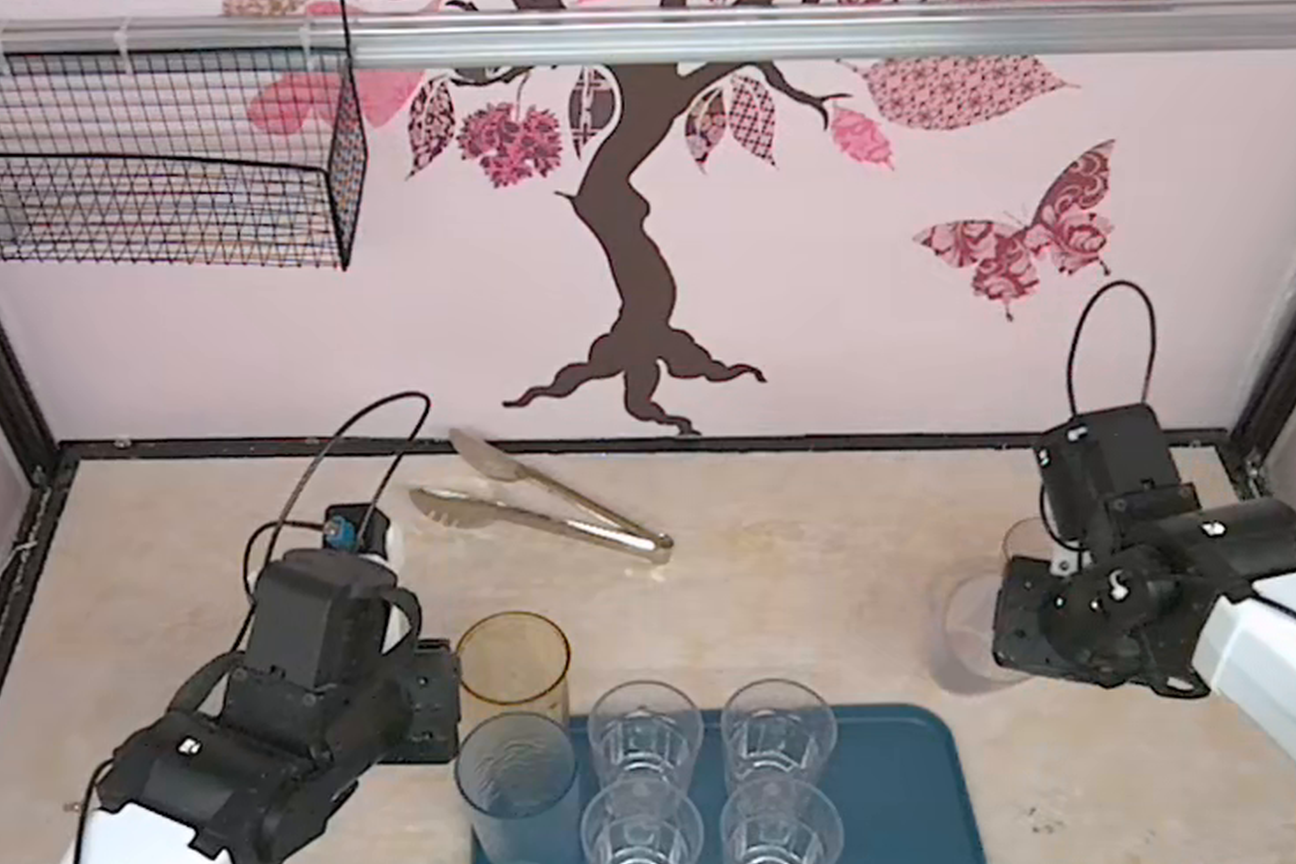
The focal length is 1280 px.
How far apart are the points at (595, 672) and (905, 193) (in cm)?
48.4
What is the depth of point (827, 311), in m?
1.184
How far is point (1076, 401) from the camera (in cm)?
67.2
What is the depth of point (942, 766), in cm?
100.1
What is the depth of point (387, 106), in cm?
100.7
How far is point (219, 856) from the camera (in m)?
0.522
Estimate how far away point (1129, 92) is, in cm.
102.2
